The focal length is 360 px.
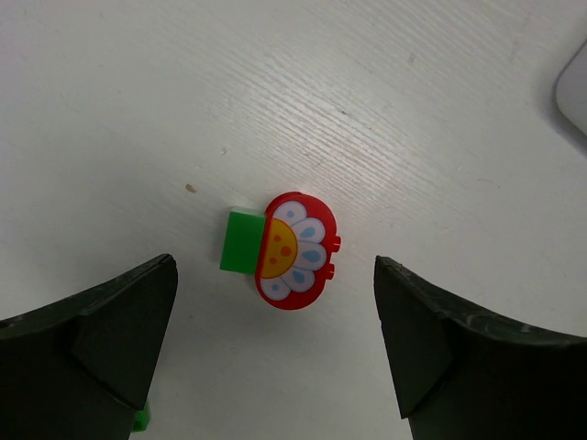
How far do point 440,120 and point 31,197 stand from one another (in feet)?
0.815

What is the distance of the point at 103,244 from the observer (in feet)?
0.704

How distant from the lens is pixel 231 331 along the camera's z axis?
22.8 centimetres

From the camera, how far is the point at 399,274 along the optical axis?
0.118m

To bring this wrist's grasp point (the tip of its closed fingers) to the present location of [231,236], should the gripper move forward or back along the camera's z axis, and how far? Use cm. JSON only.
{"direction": "forward", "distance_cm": 3.9}

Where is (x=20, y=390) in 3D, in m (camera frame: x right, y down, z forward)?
(-0.048, 0.030, 0.064)

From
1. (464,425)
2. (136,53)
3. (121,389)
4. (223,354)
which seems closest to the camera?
(464,425)

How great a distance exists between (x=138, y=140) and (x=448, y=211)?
0.194 m

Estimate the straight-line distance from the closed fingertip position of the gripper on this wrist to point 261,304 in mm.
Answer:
86

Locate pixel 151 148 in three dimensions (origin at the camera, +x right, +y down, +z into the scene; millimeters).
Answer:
(-79, -43, 209)

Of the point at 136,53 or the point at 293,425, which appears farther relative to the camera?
the point at 293,425

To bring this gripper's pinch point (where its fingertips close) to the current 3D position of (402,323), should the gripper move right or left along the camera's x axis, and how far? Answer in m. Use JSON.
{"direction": "right", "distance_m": 0.041}

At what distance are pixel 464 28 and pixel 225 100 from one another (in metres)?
0.150

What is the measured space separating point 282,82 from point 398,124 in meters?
0.074

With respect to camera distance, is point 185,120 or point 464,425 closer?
point 464,425

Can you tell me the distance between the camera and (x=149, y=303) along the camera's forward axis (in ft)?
0.398

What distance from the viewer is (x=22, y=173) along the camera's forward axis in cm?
20.6

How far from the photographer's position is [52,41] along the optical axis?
0.197 metres

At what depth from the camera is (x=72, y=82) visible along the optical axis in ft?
0.659

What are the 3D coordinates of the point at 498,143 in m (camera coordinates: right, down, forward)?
(0.134, -0.050, 0.225)

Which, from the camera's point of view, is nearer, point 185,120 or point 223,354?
point 185,120

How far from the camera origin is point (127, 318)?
104 millimetres

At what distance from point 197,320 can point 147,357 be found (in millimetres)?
108

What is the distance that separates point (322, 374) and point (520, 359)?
0.652 feet

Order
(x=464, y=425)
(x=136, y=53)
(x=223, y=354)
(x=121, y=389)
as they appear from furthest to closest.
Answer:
1. (x=223, y=354)
2. (x=136, y=53)
3. (x=121, y=389)
4. (x=464, y=425)

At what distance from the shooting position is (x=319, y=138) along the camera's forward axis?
0.216 metres

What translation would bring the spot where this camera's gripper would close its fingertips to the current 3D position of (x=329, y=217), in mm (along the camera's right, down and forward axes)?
(28, -20, 42)
